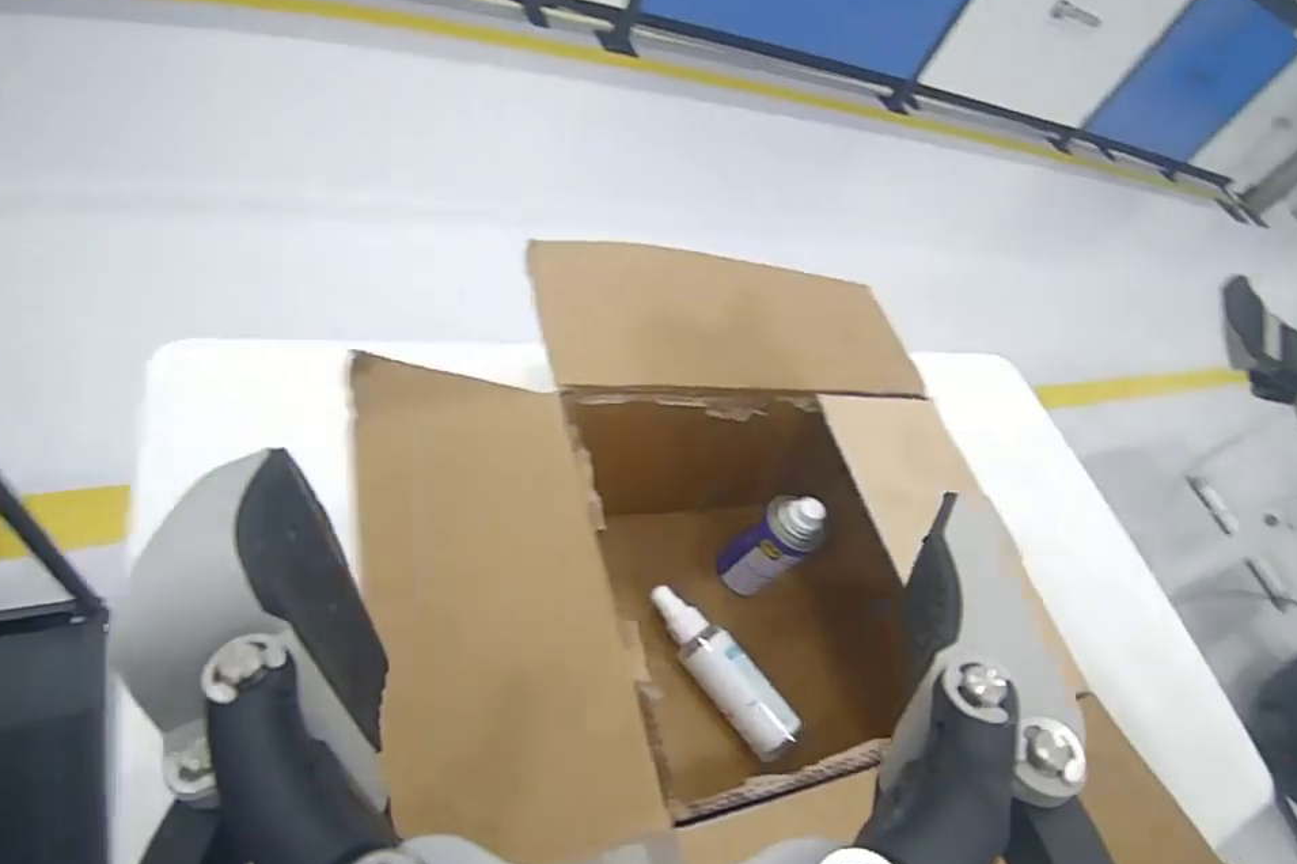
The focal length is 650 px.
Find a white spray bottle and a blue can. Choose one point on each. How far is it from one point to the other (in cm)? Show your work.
White spray bottle: pixel (727, 673), depth ~ 44.8 cm
Blue can: pixel (770, 544), depth ~ 45.6 cm
Difference across the image ~ 9.4 cm
Depth difference = 45.6 - 44.8 = 0.8 cm
Total distance = sqrt(difference across the image**2 + depth difference**2) = sqrt(9.4**2 + 0.8**2) = 9.4 cm
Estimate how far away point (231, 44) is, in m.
1.621
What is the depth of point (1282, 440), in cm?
254.3
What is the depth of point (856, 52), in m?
2.600
